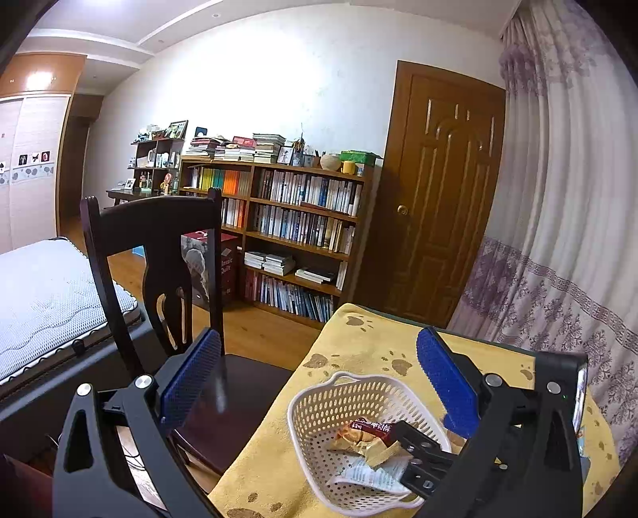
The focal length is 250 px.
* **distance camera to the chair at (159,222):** 0.46 m
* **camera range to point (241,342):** 1.47 m
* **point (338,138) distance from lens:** 1.61 m
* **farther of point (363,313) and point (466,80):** point (466,80)
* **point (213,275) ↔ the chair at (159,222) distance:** 0.25 m
